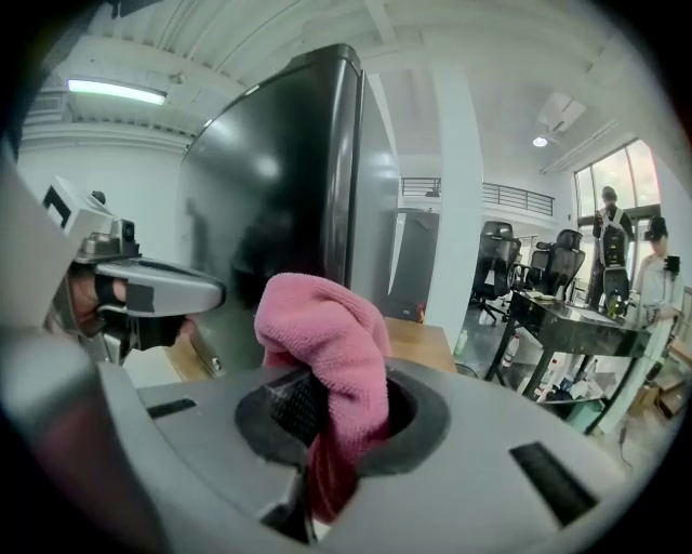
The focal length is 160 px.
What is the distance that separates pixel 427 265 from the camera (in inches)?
47.61

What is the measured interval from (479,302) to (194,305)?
247.8cm

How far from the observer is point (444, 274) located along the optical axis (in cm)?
78.6

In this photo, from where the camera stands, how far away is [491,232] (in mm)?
1311

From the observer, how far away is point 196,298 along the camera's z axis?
10.0cm

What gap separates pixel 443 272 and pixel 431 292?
5.10 inches

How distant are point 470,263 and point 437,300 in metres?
0.27

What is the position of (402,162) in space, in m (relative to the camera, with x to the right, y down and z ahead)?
(2.368, -4.404, 5.562)

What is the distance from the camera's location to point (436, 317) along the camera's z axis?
835mm

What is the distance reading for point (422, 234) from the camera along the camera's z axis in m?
1.20

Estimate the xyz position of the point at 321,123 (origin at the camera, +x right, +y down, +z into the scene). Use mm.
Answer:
(-18, -123, 106)

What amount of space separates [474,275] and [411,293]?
0.61 metres

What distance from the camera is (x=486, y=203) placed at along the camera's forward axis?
444.2 cm

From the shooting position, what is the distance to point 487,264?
147.9cm

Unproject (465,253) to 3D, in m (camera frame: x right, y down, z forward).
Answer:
(0.627, -0.102, 0.721)

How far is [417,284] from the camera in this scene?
1258mm
